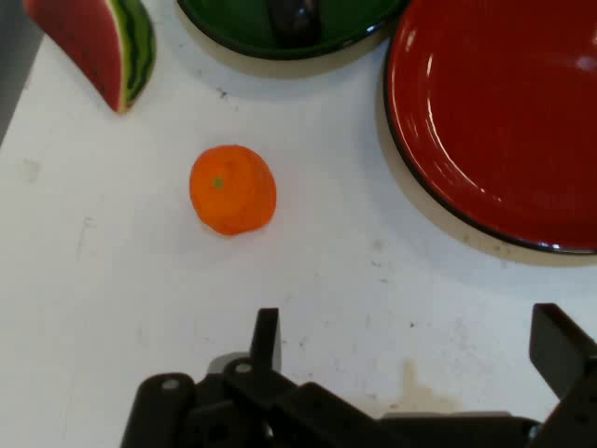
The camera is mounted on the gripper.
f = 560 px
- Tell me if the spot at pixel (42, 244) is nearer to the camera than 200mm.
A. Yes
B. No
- B
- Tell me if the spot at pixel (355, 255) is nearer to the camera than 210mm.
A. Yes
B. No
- B
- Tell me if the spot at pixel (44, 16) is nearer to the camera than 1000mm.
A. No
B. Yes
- B
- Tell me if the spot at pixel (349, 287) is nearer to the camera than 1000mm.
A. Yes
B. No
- A
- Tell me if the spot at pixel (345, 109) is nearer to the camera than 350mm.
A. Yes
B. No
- B
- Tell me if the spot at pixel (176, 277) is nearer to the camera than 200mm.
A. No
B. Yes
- A
